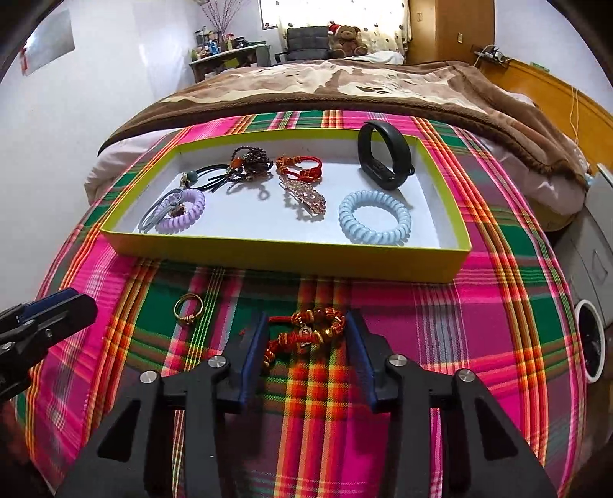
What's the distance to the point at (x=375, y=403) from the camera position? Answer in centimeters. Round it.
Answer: around 6cm
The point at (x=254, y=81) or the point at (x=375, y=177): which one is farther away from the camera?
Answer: the point at (x=254, y=81)
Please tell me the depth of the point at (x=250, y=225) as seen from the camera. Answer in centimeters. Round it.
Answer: around 17cm
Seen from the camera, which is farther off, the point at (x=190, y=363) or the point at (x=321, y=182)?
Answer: the point at (x=321, y=182)
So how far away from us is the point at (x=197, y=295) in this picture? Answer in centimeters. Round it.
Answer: around 14cm
